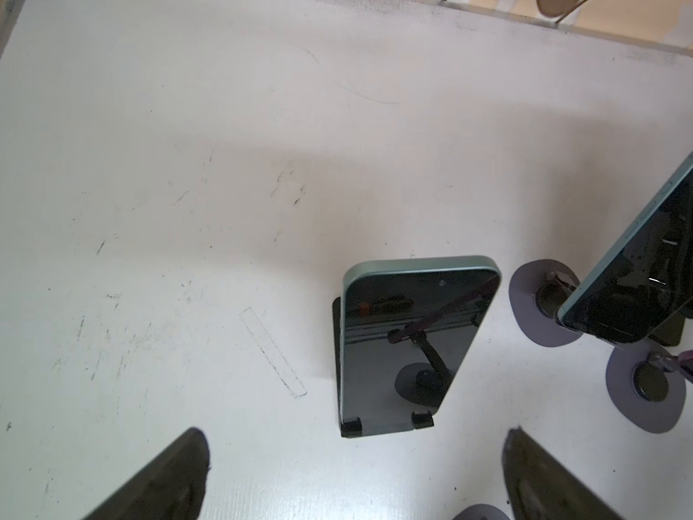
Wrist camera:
(1) how should the end effector move to reach the phone at x=410, y=309, relative to itself
Reply in plain English.
Solution: I'd say 2.7 centimetres right, 0.2 centimetres up and 6.8 centimetres forward.
